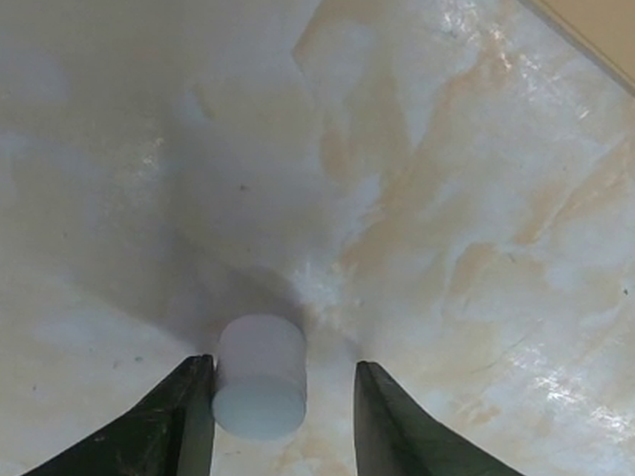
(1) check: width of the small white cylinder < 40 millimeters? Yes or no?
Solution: Yes
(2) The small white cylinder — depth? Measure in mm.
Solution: Around 143 millimeters
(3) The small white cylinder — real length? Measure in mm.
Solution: Around 27 millimeters
